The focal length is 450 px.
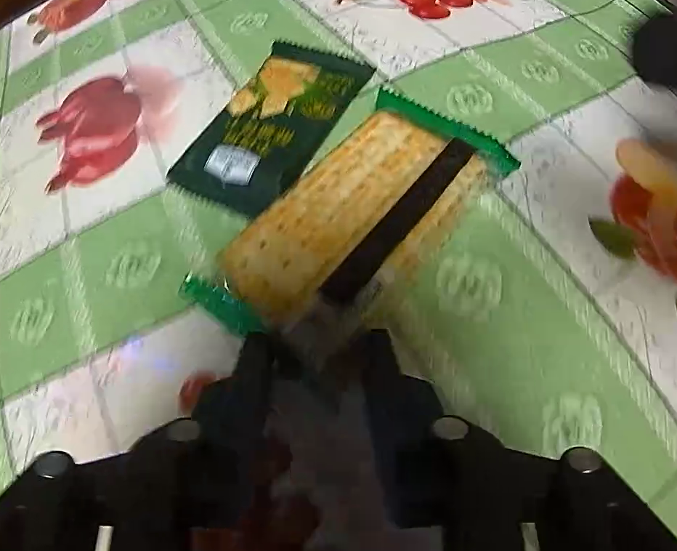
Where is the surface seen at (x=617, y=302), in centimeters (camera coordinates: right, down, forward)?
(9.5, 1.1, 13.1)

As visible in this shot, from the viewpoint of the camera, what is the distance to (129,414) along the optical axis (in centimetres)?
12.6

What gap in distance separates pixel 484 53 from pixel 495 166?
0.08 meters

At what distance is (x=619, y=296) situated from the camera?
0.13 m

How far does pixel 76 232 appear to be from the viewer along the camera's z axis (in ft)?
0.53

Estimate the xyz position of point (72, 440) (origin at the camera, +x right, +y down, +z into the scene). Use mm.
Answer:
(-86, 57, 122)

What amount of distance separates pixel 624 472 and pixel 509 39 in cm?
20.6

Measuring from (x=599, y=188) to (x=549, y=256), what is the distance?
0.138 feet

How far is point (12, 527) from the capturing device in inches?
1.99

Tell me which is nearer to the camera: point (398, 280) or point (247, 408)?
point (247, 408)

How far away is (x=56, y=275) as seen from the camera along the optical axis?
0.501 feet

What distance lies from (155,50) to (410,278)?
7.88 inches

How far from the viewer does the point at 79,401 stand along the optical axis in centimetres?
12.8

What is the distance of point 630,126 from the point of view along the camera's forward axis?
16.7 centimetres

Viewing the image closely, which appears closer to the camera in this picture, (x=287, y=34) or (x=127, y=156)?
(x=127, y=156)

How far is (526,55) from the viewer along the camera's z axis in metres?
0.19

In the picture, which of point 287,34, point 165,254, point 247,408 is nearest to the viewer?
point 247,408

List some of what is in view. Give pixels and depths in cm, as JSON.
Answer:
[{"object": "dark green snack packet", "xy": [272, 138], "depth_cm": 16.5}]
